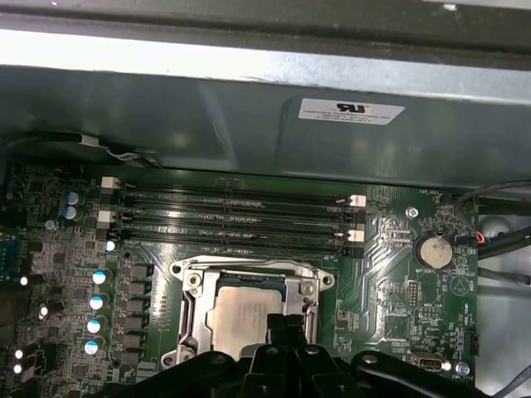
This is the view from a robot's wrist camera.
How broad is the coin battery? A rough figure will do. Tell me briefly.
=> Around 23 millimeters across.
If you measured from the camera, would the computer case or the coin battery be closer? Tell me briefly.
=> The computer case, by the look of it.
What's the spatial distance between the silver cover seen at (x=187, y=308) and the coin battery seen at (x=433, y=251)? A rough figure will do. Answer in a sentence.
=> It's about 154 millimeters.
